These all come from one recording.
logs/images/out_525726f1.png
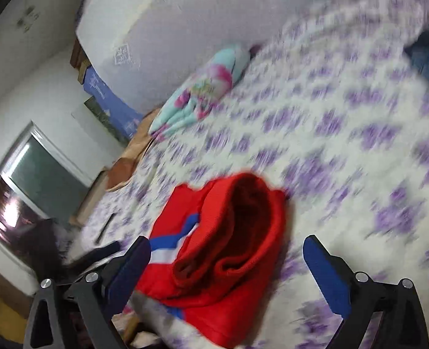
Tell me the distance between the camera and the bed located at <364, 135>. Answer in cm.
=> 16.0 cm
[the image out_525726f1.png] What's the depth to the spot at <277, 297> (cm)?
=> 12.4 cm
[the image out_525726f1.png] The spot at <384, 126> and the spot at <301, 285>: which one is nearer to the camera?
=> the spot at <301, 285>
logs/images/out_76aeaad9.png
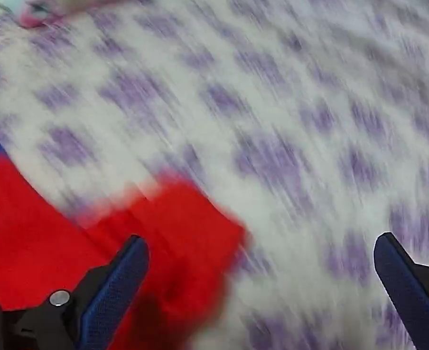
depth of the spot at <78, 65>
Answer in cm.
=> 31.2 cm
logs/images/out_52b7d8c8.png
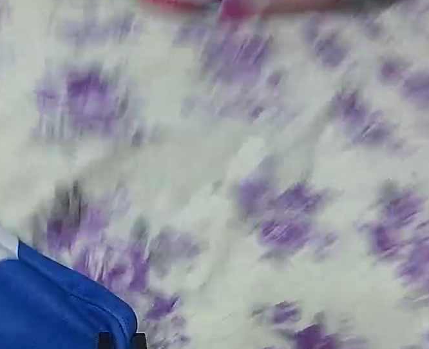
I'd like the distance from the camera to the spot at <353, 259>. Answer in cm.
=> 19.0 cm
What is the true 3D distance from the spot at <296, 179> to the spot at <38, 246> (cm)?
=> 13.5 cm
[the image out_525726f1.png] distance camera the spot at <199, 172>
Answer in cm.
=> 39.4 cm
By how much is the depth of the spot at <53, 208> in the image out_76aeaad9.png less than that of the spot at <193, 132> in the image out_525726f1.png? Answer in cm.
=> 32.8 cm
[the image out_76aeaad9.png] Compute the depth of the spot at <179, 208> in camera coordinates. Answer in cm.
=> 22.0 cm
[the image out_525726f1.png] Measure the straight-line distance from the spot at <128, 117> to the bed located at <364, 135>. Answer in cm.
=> 170.7 cm
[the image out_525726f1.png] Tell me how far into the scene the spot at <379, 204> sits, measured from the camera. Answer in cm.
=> 10.8 cm
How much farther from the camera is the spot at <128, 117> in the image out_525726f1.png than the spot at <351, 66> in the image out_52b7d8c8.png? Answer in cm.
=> 121.5 cm
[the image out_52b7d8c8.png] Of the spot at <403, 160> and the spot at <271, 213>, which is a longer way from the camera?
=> the spot at <403, 160>
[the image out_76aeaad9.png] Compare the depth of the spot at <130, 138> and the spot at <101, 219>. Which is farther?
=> the spot at <130, 138>
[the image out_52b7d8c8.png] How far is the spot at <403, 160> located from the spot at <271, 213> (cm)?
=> 11.4 cm
